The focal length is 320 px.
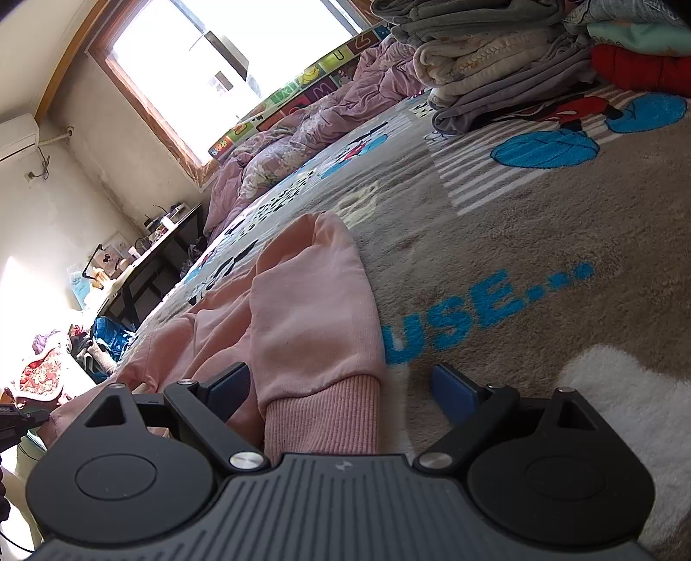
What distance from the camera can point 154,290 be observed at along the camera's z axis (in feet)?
6.92

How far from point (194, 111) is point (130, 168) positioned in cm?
67.3

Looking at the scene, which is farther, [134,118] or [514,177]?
[134,118]

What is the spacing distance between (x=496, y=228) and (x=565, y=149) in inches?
4.26

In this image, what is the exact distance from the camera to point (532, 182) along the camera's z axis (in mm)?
190

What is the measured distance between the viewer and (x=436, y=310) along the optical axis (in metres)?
0.17

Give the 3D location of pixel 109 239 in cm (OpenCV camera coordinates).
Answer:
(-171.2, -38.4, 190.0)

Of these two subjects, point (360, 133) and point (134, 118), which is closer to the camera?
point (360, 133)

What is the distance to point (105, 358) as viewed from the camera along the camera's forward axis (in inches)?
45.69

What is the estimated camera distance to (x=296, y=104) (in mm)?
1549

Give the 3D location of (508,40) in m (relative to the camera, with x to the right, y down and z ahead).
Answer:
(0.206, -0.311, 0.266)

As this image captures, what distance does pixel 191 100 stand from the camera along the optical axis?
1.63m

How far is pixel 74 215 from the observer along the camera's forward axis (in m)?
1.67

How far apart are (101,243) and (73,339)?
99.8 centimetres

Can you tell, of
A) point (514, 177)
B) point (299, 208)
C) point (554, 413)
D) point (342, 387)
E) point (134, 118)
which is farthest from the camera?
point (134, 118)

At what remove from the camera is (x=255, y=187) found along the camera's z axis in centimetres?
146.4

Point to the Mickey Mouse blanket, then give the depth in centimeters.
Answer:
(540, 216), 16.1 centimeters

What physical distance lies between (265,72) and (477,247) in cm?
191.5
